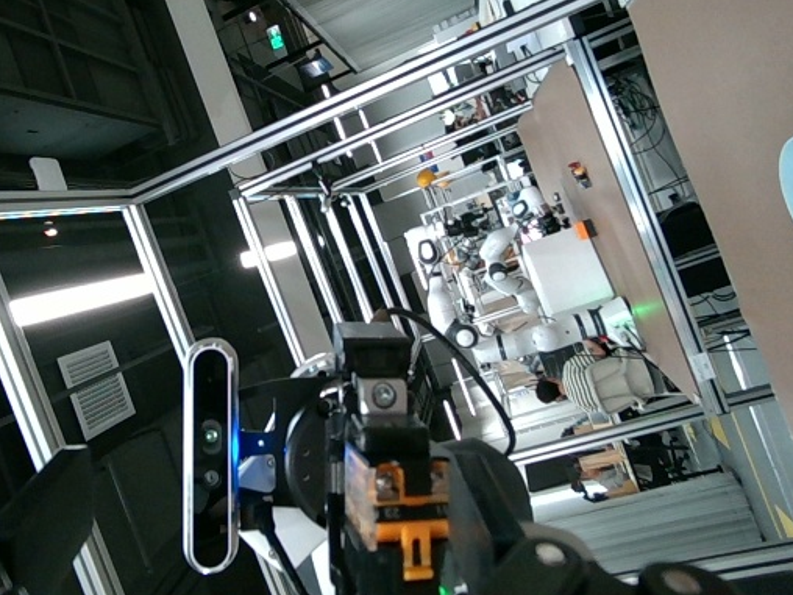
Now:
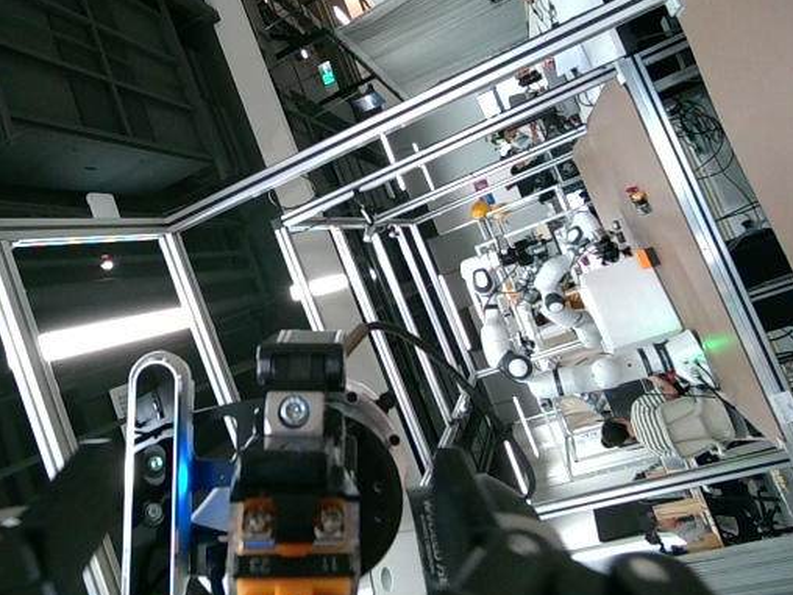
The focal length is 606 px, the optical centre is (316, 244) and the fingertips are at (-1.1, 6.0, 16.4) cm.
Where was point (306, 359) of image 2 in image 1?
[382, 352]
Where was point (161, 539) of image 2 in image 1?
[212, 502]
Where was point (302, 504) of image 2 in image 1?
[420, 467]
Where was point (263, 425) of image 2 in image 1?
[358, 406]
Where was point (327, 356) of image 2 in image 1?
[398, 349]
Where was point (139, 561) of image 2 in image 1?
[196, 521]
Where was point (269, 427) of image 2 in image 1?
[365, 408]
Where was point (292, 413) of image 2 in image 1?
[382, 396]
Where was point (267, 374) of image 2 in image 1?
[351, 363]
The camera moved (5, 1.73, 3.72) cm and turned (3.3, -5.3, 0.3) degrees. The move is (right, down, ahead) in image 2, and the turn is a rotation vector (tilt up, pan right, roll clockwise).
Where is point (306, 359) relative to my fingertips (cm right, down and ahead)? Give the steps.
Same point in image 1: (382, 352)
Lens distortion: small
Corrected for the turn = (382, 352) rotated by (-3.3, 5.3, -0.3) degrees = (441, 390)
Parallax in x = 441 − 306 = 135 px
Pixels from centre = 441 − 316 = 125 px
Depth = (focal length × move right − pixels from centre × move ahead) ÷ parallax = (606 × 5 − 125 × 3.72) ÷ 135 = (3030 − 465) ÷ 135 = 2565 ÷ 135 = 19.0 cm
Right of the camera = (x − centre x) × depth ÷ focal length = (306 − 316) × 19.0 ÷ 606 = -0.3 cm
Down from the camera = (y − centre y) × depth ÷ focal length = (359 − 244) × 19.0 ÷ 606 = 3.6 cm
Offset = (right, down, depth) − fingertips = (-0.3, 3.6, 19.0) − (-1.1, 6.0, 16.4) = (0.8, -2.4, 2.6) cm
Between the fingers? no
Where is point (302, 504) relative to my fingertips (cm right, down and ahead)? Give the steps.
Same point in image 1: (420, 467)
Lens distortion: small
Corrected for the turn = (420, 467) rotated by (-3.3, 5.3, -0.3) degrees = (483, 512)
Parallax in x = 483 − 302 = 181 px
Pixels from centre = 483 − 316 = 167 px
Depth = (focal length × move right − pixels from centre × move ahead) ÷ parallax = (606 × 5 − 167 × 3.72) ÷ 181 = (3030 − 621.24) ÷ 181 = 2408.76 ÷ 181 = 13.3 cm
Right of the camera = (x − centre x) × depth ÷ focal length = (302 − 316) × 13.3 ÷ 606 = -0.3 cm
Down from the camera = (y − centre y) × depth ÷ focal length = (504 − 244) × 13.3 ÷ 606 = 5.7 cm
Offset = (right, down, depth) − fingertips = (-0.3, 5.7, 13.3) − (-1.1, 6.0, 16.4) = (0.8, -0.3, -3.1) cm
Between the fingers? maybe
